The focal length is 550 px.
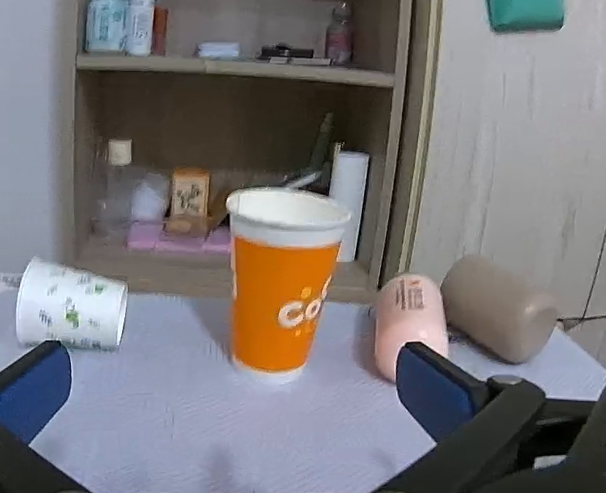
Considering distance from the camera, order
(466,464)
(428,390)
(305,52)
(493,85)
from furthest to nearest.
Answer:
(305,52), (493,85), (428,390), (466,464)

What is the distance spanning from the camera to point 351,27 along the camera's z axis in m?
1.00

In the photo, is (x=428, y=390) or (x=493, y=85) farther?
(x=493, y=85)

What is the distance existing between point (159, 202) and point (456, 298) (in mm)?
631

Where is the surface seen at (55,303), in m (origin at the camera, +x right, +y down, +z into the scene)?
(-0.191, 0.046, 0.392)

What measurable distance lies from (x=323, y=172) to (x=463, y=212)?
1.005 feet

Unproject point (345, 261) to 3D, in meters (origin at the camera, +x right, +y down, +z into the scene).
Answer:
(0.074, 0.026, 0.948)

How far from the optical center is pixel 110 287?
419 millimetres

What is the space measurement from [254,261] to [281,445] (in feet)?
0.43

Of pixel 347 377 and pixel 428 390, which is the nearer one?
pixel 428 390

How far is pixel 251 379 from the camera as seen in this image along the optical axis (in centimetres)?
42.6

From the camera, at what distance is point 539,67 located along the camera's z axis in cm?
76.3

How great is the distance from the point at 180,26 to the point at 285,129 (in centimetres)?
29.0

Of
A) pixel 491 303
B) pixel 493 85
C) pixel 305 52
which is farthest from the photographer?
pixel 305 52

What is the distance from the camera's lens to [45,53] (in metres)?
0.99

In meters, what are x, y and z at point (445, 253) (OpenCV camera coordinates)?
(0.225, 0.012, 0.838)

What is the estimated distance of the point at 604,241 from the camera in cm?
90.0

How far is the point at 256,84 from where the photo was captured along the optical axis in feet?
3.38

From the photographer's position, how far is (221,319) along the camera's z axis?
51.5 cm

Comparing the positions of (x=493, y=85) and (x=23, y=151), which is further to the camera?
(x=23, y=151)

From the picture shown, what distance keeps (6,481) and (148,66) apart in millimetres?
750

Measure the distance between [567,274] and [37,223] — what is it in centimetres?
109.0

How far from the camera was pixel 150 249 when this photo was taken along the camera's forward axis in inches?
35.08
